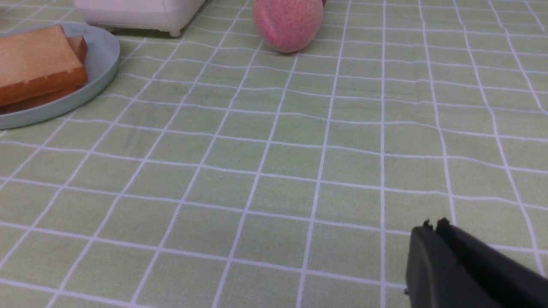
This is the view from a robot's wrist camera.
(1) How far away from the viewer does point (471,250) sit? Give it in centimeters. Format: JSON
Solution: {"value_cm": 9.3}
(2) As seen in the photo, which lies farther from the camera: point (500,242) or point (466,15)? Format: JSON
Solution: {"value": "point (466,15)"}
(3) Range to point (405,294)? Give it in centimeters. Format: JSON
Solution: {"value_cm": 22.9}
